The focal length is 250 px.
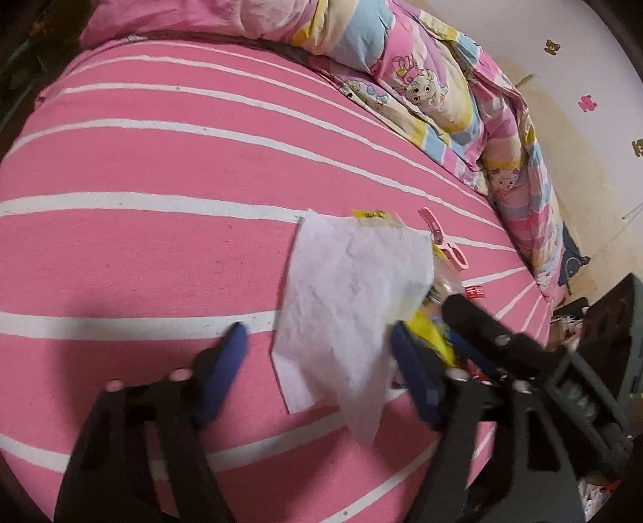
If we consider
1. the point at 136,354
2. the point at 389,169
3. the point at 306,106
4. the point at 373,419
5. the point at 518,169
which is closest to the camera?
the point at 136,354

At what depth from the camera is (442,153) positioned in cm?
42.1

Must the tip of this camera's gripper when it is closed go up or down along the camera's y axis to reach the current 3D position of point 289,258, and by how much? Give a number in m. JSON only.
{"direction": "up", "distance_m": 0.037}

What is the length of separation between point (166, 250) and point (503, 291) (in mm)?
503

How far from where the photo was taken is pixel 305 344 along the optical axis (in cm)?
11.9

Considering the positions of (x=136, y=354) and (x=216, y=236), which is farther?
(x=216, y=236)

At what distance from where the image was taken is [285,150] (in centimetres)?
18.5

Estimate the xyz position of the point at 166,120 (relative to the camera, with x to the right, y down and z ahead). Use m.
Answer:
(-0.111, -0.102, 0.131)

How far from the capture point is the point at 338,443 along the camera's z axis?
11.2 centimetres

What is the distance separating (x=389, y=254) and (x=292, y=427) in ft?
0.34

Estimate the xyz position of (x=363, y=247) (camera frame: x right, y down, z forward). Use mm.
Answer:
(24, -8, 134)

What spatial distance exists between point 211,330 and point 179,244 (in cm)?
4.6

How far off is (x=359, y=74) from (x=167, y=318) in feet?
1.38

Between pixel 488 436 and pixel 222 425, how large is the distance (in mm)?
300

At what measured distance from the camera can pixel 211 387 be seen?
0.07 m

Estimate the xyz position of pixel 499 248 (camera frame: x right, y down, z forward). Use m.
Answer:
(0.426, -0.031, 0.469)

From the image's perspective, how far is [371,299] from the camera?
118 millimetres

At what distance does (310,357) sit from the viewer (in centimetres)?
11.7

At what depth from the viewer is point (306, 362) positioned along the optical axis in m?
0.12

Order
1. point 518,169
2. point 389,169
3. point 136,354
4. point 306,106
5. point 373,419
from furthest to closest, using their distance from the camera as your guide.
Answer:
point 518,169 → point 389,169 → point 306,106 → point 373,419 → point 136,354

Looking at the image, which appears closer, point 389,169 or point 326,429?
point 326,429

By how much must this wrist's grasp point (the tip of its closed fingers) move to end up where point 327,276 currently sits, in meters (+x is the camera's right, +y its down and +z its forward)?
(0.005, -0.027, 0.000)

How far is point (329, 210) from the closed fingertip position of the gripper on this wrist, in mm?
91

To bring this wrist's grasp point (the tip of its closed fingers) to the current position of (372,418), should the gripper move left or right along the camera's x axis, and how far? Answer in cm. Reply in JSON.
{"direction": "right", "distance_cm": 2.8}

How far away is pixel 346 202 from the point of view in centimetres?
20.0

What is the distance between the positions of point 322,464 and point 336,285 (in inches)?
3.98

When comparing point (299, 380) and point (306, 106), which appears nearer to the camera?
point (299, 380)
